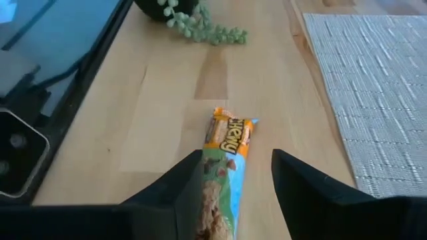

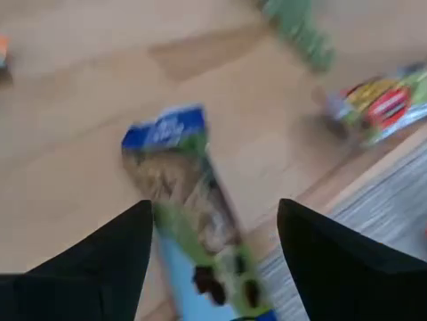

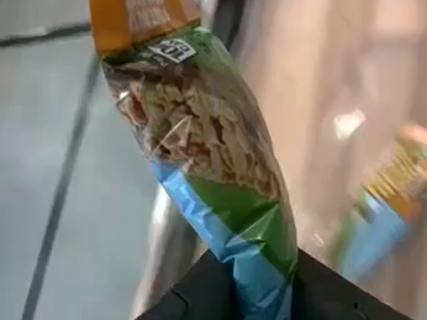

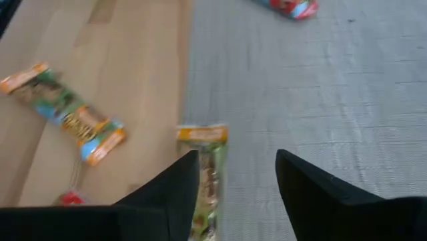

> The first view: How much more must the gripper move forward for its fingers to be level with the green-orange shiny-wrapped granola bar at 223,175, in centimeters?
2 cm.
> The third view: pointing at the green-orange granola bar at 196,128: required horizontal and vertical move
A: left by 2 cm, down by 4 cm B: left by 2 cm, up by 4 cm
B: left by 2 cm, up by 4 cm
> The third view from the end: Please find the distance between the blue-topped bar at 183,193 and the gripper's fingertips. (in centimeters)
2 cm.
